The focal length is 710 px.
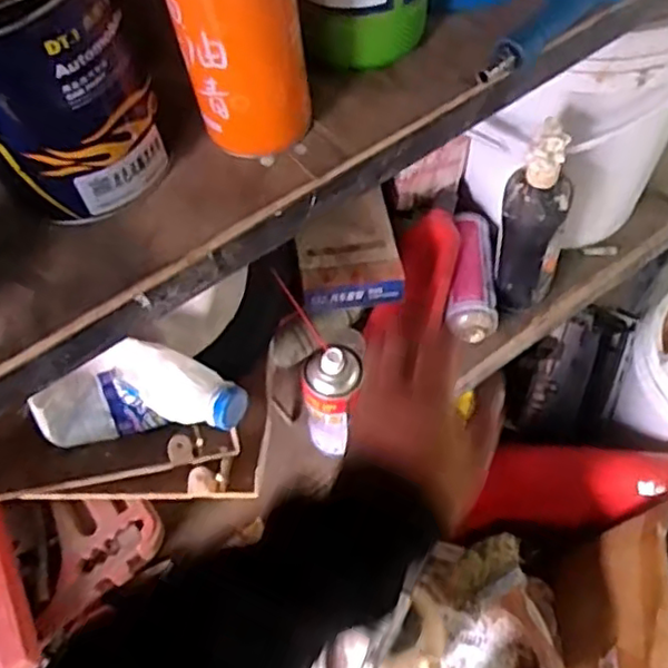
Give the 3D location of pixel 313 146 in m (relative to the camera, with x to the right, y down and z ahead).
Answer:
(-0.013, -0.113, 0.427)

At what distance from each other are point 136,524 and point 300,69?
51.0 centimetres

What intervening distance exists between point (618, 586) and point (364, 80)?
2.556 ft

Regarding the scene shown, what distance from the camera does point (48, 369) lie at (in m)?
0.384

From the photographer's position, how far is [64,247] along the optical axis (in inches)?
15.84

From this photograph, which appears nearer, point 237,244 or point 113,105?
point 113,105

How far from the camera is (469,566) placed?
0.919 m

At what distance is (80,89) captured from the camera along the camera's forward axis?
344mm

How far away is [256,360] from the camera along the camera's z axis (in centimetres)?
77.1

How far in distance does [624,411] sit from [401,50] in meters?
0.994

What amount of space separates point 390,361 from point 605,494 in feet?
2.609

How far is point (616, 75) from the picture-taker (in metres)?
0.693

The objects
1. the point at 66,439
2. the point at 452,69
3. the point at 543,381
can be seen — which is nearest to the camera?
the point at 452,69

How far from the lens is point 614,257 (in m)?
0.965

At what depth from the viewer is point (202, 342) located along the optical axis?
71.9 centimetres

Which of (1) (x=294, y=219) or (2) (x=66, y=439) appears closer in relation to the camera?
(1) (x=294, y=219)

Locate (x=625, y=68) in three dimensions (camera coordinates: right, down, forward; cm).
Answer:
(27.5, -25.2, 68.3)

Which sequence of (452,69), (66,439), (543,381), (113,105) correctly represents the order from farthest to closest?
1. (543,381)
2. (66,439)
3. (452,69)
4. (113,105)

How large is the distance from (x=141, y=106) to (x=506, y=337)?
63.4 centimetres

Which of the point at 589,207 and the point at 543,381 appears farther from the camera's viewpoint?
the point at 543,381

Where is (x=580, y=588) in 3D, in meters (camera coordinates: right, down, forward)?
(0.389, 0.402, 1.155)

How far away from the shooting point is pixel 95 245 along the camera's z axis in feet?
1.296

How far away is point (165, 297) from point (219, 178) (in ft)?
0.256
